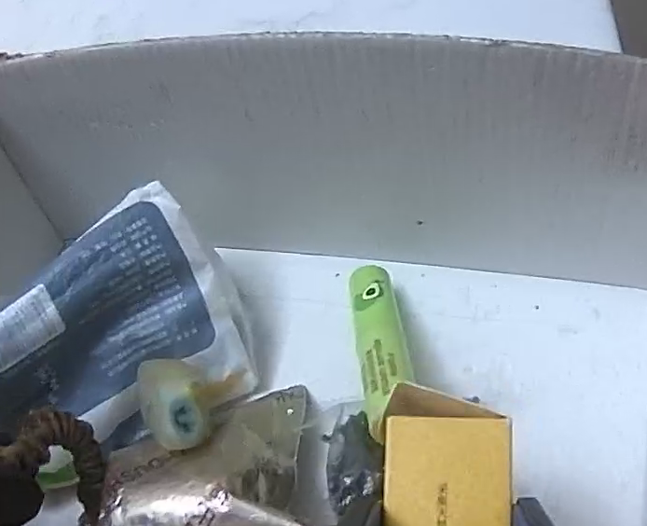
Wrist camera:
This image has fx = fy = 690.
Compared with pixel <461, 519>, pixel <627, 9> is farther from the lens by 42 inches.
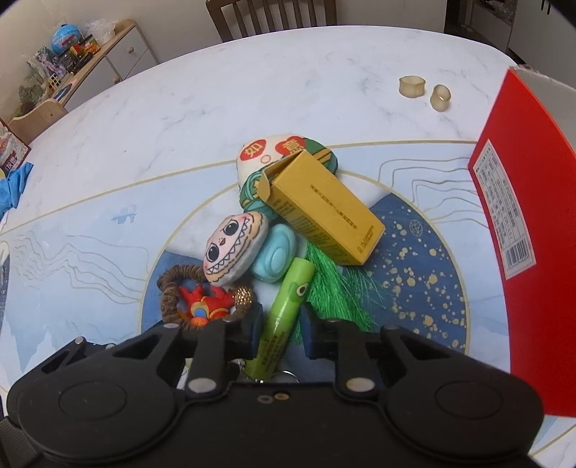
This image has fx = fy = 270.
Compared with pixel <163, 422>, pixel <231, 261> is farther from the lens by 5 inches.
